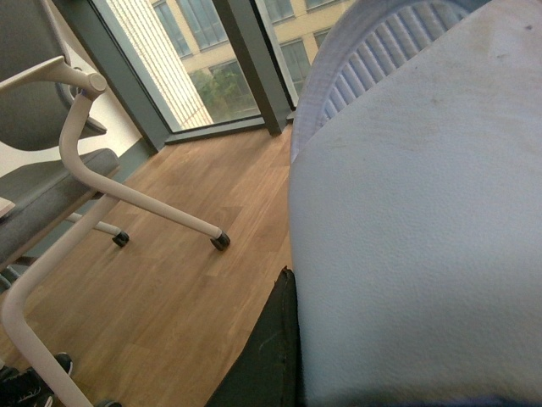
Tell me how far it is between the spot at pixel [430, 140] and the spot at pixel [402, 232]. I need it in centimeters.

2

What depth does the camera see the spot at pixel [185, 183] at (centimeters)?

148

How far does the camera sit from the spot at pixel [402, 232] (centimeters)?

6

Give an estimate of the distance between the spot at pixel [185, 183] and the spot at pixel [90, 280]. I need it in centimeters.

53

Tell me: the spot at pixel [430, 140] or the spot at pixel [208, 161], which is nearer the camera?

spot at pixel [430, 140]

